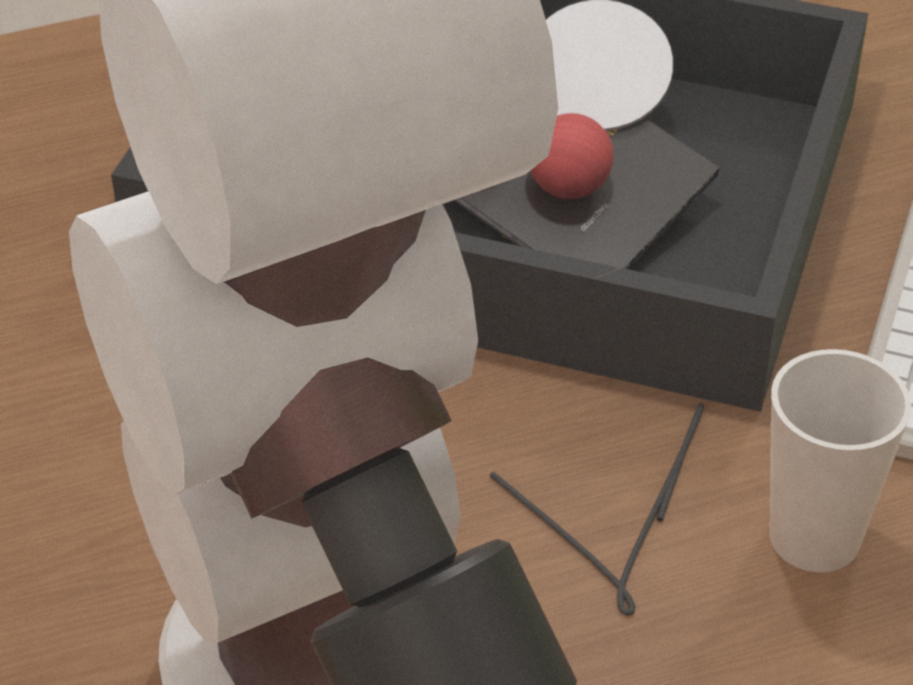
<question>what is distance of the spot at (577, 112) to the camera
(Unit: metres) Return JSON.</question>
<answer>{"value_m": 1.3}</answer>
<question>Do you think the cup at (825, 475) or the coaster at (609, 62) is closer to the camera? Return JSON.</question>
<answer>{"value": "cup"}</answer>
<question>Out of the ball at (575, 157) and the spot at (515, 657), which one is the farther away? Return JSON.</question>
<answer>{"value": "ball at (575, 157)"}</answer>
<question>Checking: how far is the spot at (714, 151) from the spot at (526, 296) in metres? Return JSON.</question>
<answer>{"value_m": 0.2}</answer>
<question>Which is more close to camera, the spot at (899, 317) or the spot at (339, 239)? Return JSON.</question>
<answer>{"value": "spot at (339, 239)"}</answer>
